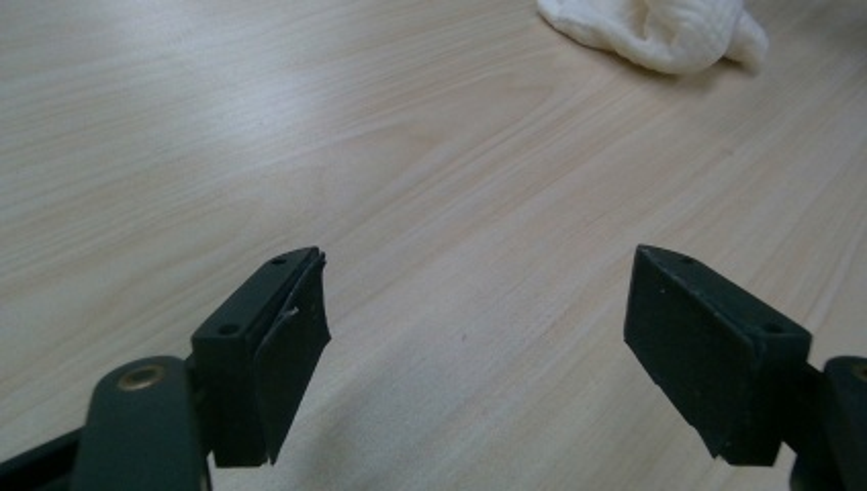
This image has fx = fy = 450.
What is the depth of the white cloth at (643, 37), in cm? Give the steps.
True size ≈ 11.0 cm
Opposite edges: (571, 37), (765, 37)
Size in pixels = 765 − 571 = 194 px
Depth = focal length × true size / size in pixels = 450 × 11.0 / 194 = 25.5 cm
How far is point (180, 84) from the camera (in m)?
0.211
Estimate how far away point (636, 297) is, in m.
0.097
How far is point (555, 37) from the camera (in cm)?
27.5
